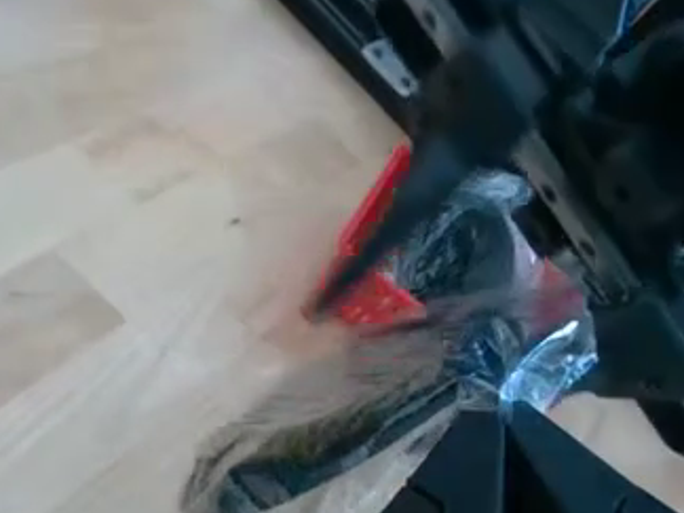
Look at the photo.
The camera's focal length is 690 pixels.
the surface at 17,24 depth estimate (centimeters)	41
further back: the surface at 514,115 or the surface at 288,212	surface at 288,212
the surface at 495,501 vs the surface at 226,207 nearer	surface at 495,501
